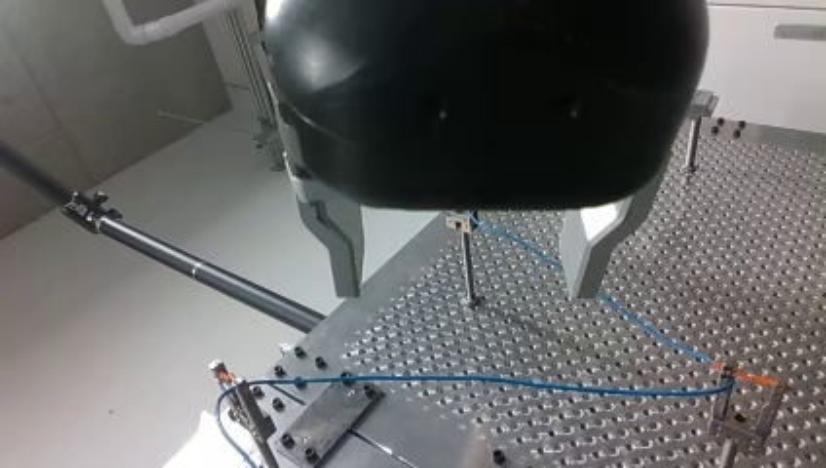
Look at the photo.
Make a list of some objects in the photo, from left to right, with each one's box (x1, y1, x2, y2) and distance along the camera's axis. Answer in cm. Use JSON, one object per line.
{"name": "black metal pole", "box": [0, 140, 323, 333], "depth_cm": 71.7}
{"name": "metal post", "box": [0, 140, 74, 205], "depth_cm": 85.7}
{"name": "metal clamp fixture", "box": [60, 191, 123, 234], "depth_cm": 95.6}
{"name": "metal clamp fixture", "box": [208, 359, 279, 468], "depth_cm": 38.1}
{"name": "metal post", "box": [226, 8, 275, 123], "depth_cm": 225.0}
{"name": "flat metal bracket", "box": [277, 382, 384, 468], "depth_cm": 56.1}
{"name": "metal clamp fixture", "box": [446, 211, 483, 308], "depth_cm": 58.3}
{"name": "metal post", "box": [462, 232, 479, 308], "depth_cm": 65.3}
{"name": "metal post", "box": [684, 119, 701, 172], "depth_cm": 77.0}
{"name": "metal clamp fixture", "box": [684, 90, 719, 172], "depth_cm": 70.4}
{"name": "white cabinet", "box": [699, 0, 826, 133], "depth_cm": 120.8}
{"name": "metal clamp fixture", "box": [709, 363, 789, 468], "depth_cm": 36.5}

